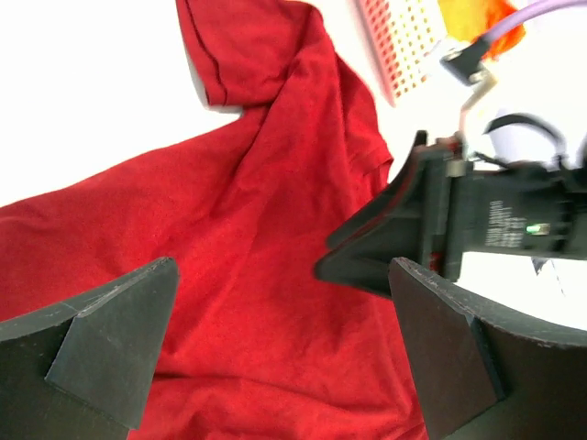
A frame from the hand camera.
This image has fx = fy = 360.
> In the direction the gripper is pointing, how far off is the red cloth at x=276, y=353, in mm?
The red cloth at x=276, y=353 is 26 millimetres ahead.
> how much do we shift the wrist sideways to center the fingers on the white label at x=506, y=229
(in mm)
136 millimetres right to line up with the white label at x=506, y=229.
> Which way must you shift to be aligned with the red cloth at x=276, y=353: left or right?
The red cloth at x=276, y=353? left.
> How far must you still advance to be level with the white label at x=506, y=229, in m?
Roughly 0.05 metres ahead of the tips.
